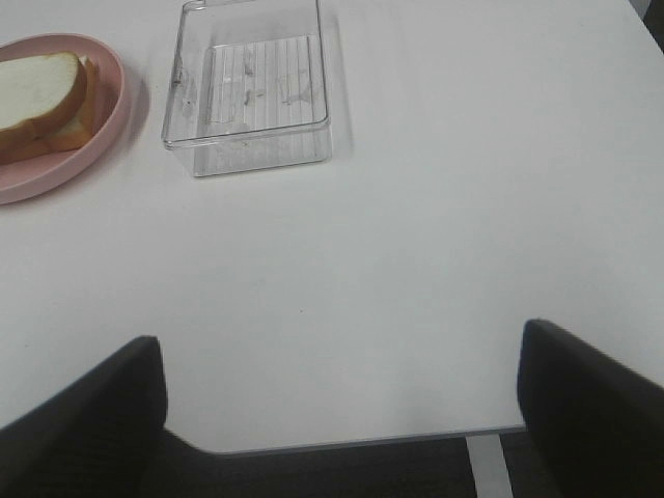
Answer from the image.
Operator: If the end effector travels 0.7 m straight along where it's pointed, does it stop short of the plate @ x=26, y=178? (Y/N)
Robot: N
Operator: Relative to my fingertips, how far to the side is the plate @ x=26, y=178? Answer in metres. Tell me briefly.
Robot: 0.261 m left or so.
